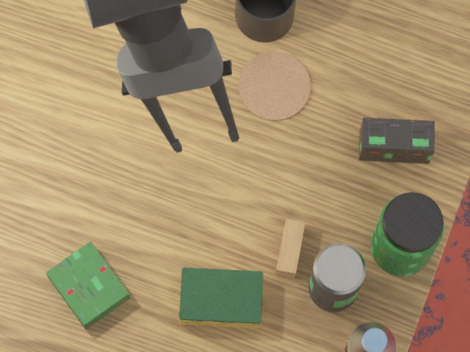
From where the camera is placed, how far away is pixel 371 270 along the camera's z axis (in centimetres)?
223.4

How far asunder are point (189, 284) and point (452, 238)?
2.939 ft

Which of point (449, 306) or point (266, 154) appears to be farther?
point (449, 306)

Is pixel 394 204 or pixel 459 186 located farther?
pixel 459 186

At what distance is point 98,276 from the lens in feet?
7.207

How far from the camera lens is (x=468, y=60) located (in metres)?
2.315

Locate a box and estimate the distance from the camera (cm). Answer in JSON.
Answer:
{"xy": [396, 140], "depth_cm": 222.1}

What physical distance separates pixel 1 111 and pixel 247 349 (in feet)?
1.527

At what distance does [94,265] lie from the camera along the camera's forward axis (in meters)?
2.201

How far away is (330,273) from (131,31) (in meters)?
0.533

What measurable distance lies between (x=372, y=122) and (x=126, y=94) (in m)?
0.511

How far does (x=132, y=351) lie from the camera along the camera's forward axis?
220.1 centimetres

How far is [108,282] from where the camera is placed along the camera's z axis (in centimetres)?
219.5

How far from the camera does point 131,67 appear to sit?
5.811 ft

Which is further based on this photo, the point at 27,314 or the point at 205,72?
the point at 27,314

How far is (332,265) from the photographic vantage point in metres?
2.111

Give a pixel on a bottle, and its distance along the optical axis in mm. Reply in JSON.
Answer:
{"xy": [371, 339], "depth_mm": 2080}

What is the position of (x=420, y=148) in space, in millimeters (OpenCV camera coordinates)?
(243, -36, 2218)

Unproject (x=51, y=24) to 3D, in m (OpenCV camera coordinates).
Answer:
(-0.253, -0.209, 2.323)
